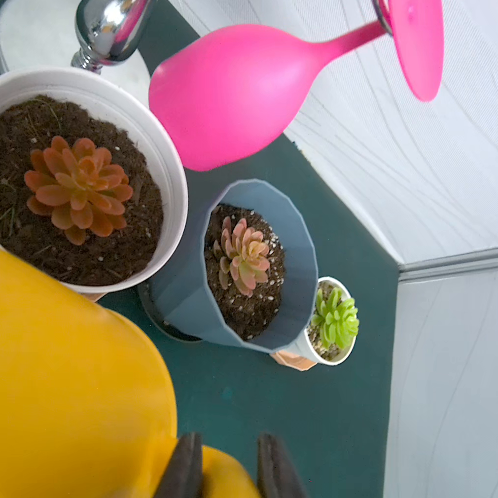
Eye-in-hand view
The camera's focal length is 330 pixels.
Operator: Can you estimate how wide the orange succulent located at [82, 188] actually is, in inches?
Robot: 2.3 inches.
